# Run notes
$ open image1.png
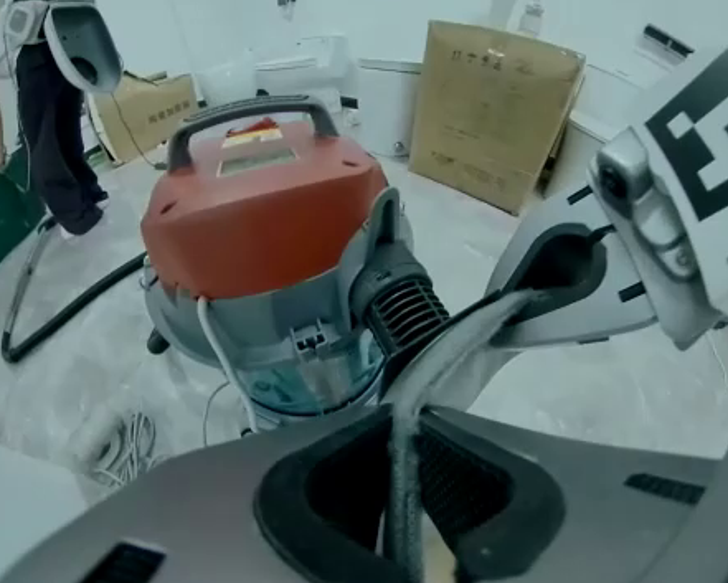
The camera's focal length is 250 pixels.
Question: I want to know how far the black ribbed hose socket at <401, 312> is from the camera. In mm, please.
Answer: 144

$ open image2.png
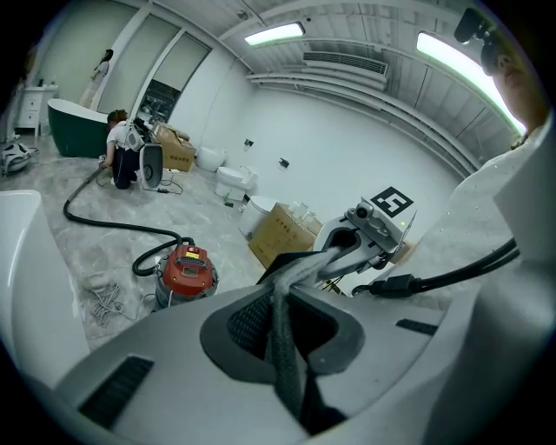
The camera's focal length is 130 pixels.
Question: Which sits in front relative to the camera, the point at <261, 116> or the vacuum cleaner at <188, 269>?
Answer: vacuum cleaner at <188, 269>

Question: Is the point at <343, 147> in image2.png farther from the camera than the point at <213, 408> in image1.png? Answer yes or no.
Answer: Yes

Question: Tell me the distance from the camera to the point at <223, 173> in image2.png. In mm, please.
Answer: 1927

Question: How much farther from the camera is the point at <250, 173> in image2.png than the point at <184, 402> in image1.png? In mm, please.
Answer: 1826

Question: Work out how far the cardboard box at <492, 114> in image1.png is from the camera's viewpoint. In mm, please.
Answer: 686

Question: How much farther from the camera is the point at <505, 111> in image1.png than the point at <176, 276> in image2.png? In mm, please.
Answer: 227

